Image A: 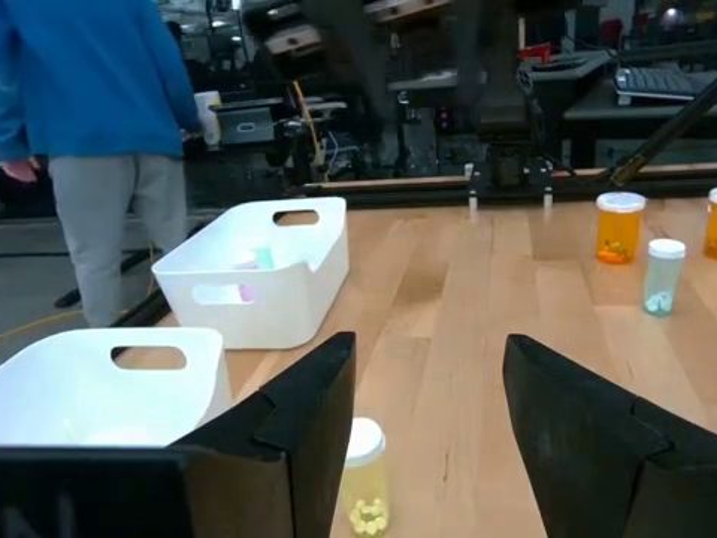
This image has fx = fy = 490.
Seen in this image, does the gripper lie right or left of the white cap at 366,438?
Right.
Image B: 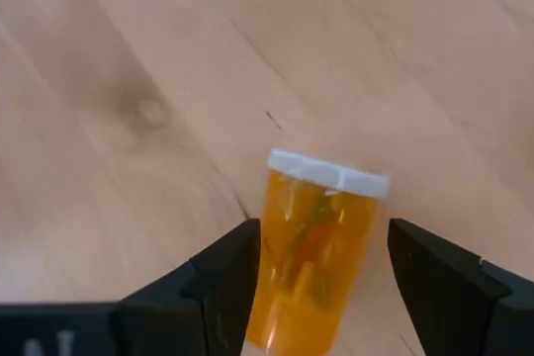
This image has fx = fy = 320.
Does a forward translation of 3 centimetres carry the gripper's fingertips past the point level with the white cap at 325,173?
Yes.
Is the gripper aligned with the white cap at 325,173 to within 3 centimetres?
Yes.
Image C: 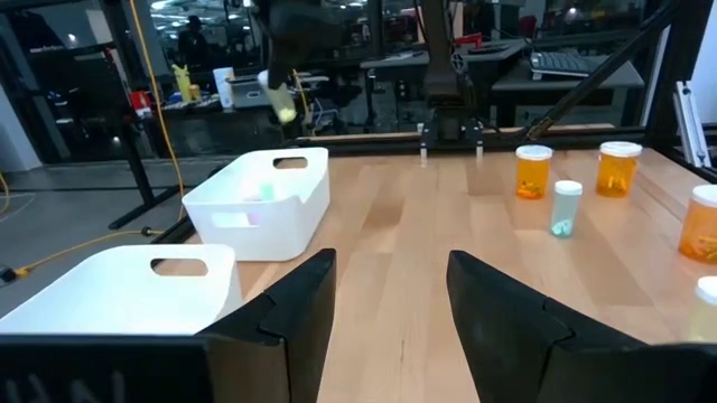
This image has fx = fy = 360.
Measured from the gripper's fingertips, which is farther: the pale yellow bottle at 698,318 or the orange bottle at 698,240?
The orange bottle.
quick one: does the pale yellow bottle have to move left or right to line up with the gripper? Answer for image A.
Right.
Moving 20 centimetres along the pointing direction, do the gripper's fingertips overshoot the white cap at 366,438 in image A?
Yes.
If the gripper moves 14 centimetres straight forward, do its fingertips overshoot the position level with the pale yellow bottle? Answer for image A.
Yes.
